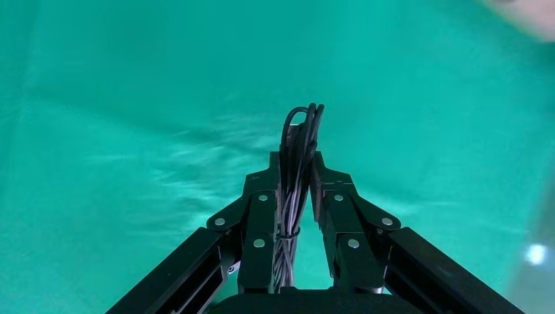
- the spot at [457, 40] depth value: 10.2in
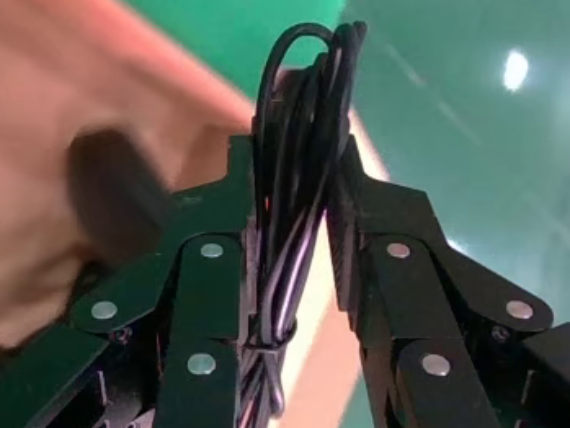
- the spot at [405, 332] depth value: 3.7in
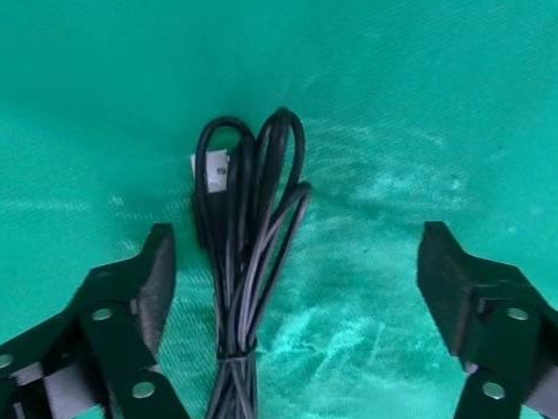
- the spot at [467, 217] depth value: 6.9in
